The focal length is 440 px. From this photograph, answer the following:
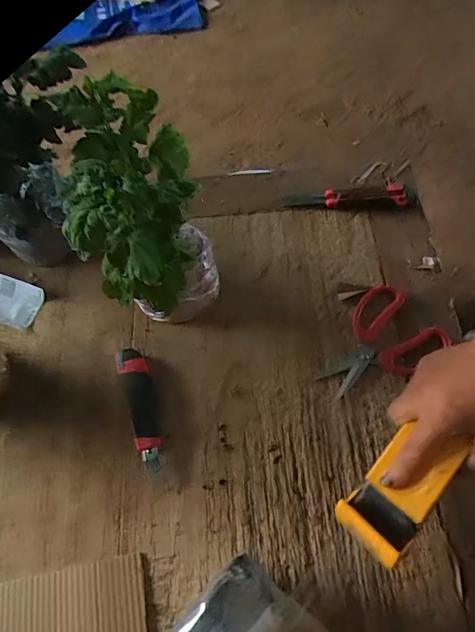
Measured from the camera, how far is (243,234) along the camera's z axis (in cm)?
69.9

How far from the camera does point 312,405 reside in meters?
0.580

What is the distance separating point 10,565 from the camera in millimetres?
504

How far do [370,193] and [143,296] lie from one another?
0.435 metres

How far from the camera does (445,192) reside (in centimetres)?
163.8

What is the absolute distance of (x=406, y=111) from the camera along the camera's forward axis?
6.299 ft

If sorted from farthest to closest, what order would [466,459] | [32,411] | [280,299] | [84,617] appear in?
[280,299] → [32,411] → [84,617] → [466,459]

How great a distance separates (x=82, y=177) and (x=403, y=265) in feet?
1.538

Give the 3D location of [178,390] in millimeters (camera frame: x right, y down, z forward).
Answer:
(-78, 98, 587)

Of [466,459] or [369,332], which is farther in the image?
[369,332]

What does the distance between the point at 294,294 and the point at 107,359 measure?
282 millimetres

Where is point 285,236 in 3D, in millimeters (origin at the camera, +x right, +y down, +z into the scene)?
(76, -125, 698)

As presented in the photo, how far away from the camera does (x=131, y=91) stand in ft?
1.532

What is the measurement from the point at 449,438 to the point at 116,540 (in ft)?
1.248

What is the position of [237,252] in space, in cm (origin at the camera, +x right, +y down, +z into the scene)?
(-0.1, -9.7, 68.3)

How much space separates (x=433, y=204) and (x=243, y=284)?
123.4 centimetres

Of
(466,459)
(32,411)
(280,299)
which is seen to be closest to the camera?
(466,459)

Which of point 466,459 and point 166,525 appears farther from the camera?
point 166,525

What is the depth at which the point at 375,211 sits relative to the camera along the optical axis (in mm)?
718

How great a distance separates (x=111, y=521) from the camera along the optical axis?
52.1 centimetres

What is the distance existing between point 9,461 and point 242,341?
0.333 metres

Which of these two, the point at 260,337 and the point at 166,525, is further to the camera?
the point at 260,337

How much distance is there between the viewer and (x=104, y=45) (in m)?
1.658
